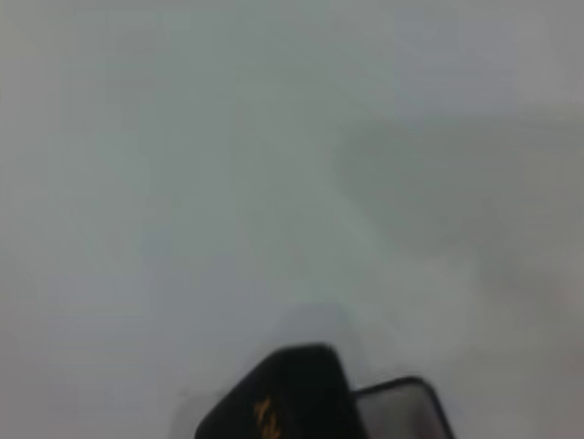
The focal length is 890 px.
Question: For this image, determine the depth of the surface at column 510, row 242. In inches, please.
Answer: 13.2in

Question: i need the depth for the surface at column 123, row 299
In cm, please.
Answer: 31.5cm

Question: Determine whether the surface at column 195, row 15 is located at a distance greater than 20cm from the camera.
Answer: yes

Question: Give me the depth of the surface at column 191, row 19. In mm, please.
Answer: 380mm

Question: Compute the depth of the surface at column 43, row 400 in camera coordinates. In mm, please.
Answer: 296mm

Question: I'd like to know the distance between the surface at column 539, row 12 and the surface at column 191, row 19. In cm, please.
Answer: 14.9cm

